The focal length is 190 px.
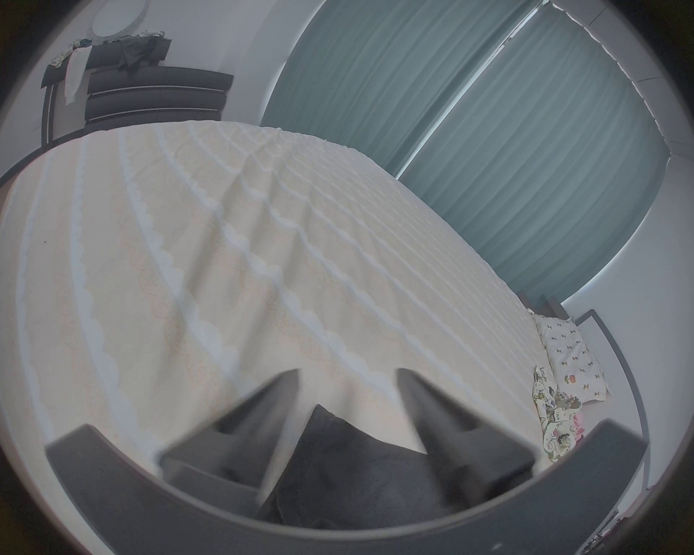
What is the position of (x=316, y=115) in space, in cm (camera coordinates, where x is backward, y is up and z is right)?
(-128.7, 139.6, -25.7)

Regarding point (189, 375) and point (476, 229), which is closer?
point (189, 375)

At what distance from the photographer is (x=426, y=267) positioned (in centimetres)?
38.4

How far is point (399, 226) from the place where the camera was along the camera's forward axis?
460mm

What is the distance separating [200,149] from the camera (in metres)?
0.24

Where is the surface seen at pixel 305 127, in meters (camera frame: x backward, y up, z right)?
(-1.378, 1.351, -0.365)

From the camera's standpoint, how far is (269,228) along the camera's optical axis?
0.21 metres

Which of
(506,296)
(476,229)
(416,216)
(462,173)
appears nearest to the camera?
(416,216)

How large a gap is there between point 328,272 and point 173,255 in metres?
0.16

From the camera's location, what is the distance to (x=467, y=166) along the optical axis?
1.04 m

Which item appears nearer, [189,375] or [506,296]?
[189,375]

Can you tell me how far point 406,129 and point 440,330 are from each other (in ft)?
4.76

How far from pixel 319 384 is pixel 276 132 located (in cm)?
67.6

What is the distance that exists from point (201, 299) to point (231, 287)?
2.7 cm

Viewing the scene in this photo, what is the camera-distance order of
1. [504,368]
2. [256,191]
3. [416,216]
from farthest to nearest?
[416,216] → [504,368] → [256,191]

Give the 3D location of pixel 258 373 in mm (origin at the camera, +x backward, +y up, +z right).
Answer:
(-116, -67, -61)

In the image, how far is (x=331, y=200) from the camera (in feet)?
1.14

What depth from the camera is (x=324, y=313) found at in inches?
7.03

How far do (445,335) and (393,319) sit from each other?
0.368ft

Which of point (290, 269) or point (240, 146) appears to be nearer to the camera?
point (290, 269)

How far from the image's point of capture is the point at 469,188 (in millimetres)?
1110

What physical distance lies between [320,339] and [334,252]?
0.12 m

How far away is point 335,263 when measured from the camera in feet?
0.77
